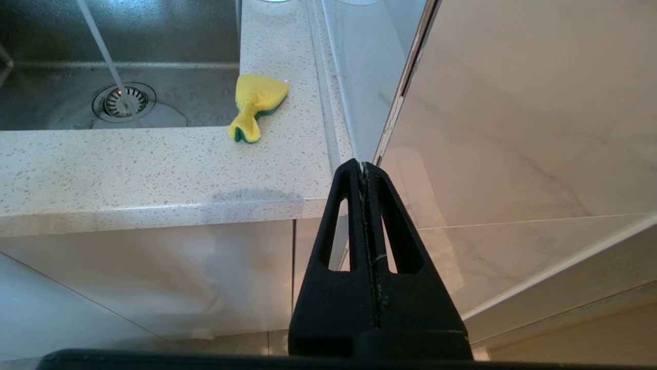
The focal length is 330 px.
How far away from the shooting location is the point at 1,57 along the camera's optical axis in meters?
0.64

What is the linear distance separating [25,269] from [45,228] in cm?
12.0

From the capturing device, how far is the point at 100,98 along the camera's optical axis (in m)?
0.63

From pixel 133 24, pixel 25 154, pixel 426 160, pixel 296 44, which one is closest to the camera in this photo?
pixel 426 160

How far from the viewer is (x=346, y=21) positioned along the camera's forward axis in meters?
0.32

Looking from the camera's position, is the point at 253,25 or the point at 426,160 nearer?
the point at 426,160

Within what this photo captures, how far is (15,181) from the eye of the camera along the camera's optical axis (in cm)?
30.7

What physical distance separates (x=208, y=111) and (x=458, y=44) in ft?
1.85

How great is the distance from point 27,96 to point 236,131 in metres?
0.56

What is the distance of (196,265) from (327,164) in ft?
0.73

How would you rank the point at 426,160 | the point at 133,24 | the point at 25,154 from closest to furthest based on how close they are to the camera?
the point at 426,160
the point at 25,154
the point at 133,24

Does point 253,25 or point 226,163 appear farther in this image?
point 253,25

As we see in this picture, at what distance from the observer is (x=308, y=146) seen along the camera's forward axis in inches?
14.57

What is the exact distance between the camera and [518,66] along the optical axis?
173 mm

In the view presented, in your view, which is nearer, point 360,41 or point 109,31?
point 360,41

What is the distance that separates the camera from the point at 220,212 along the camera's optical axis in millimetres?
326

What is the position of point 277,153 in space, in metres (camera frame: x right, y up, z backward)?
(-0.057, 0.035, -0.360)

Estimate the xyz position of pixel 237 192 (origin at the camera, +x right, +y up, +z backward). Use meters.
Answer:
(-0.093, -0.006, -0.329)

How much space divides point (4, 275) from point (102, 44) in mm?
480

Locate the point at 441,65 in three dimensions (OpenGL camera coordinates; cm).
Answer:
(5.9, 6.4, -17.3)

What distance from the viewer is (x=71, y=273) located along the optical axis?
39.8 centimetres

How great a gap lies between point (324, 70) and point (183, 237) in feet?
0.83

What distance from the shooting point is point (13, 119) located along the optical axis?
585mm
